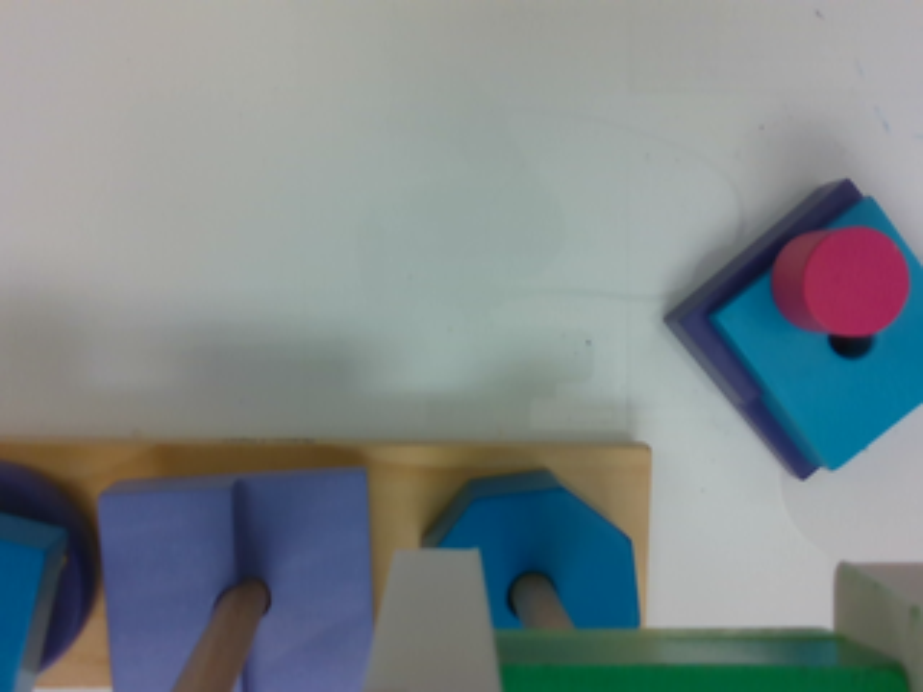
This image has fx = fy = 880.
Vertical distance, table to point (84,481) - 0.7 inches
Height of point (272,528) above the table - 1.9 inches
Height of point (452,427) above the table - 0.0 inches
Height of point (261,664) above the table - 1.9 inches
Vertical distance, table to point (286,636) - 1.9 inches
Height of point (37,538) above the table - 2.6 inches
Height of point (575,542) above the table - 1.8 inches
